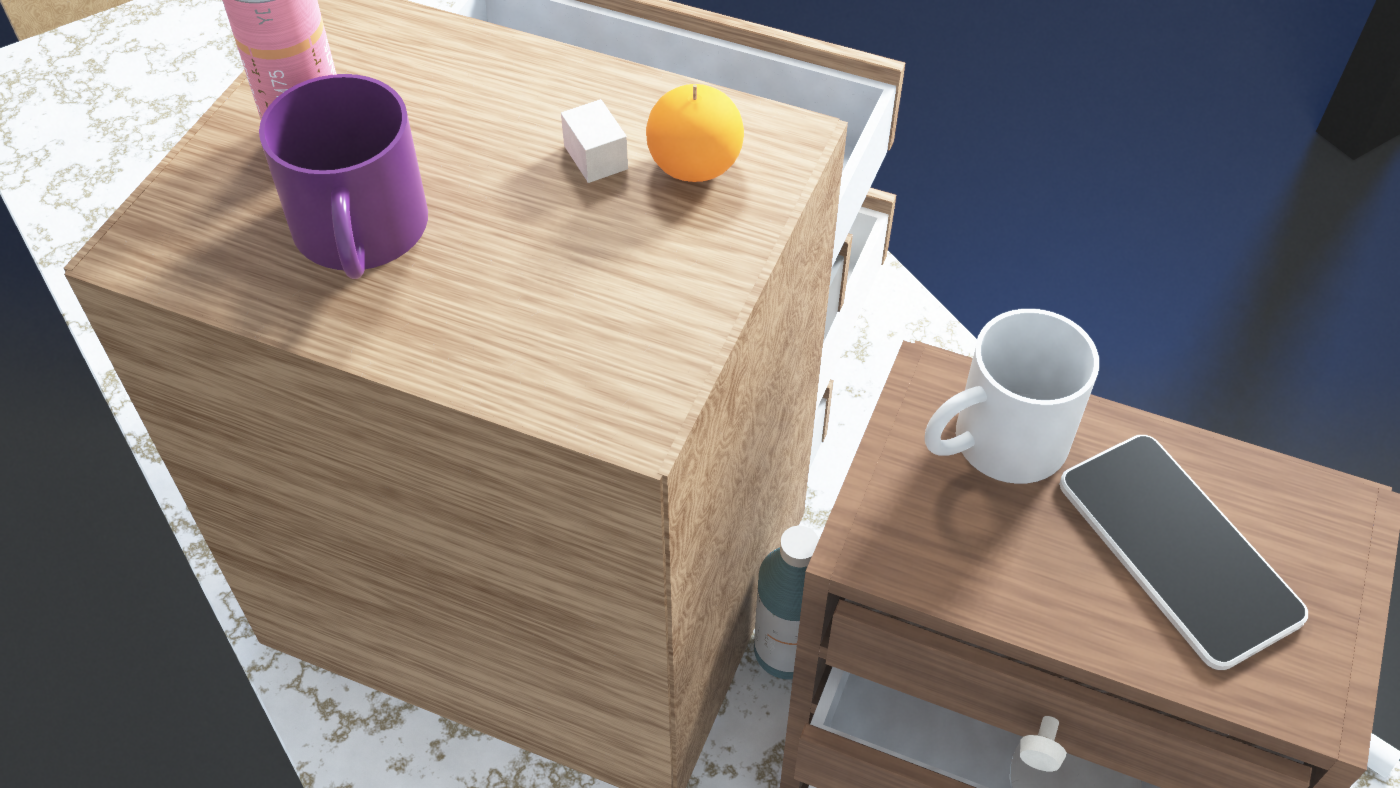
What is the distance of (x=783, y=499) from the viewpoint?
1189mm

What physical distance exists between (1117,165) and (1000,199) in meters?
0.266

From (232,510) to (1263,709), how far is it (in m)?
0.710

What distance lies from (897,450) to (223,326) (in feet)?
1.397

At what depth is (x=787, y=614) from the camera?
3.742 ft

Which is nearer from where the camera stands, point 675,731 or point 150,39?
point 675,731

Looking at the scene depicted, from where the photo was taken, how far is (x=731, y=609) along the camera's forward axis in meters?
1.113

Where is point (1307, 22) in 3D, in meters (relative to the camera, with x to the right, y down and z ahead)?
(1.342, -0.820, 3.154)

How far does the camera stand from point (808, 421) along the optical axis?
118.6 centimetres

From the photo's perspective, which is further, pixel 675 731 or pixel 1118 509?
pixel 675 731

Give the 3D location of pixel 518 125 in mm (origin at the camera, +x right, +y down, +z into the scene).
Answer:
(-120, -178, 946)

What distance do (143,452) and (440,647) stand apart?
461 mm

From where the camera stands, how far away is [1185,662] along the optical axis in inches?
33.05

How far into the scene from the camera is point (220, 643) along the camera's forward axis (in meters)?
2.239

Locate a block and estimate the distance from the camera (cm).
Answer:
(594,141), 89.5 cm

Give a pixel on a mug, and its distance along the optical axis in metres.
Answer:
[353,195], 0.820 metres

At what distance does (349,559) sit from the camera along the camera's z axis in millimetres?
1030

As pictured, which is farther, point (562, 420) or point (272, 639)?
point (272, 639)

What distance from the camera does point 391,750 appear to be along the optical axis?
1.193 metres
